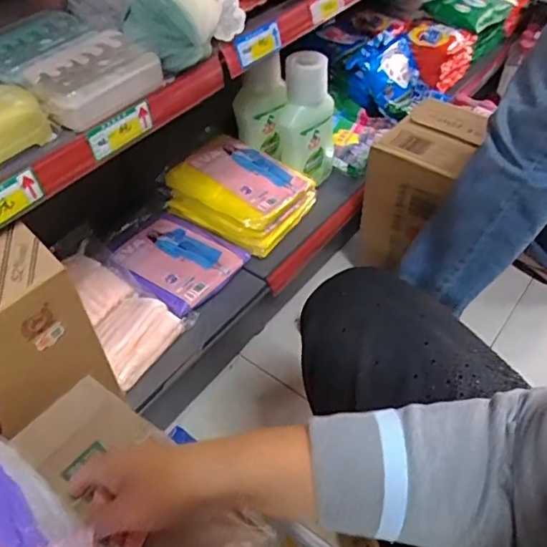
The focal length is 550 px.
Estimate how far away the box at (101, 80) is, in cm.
62.7
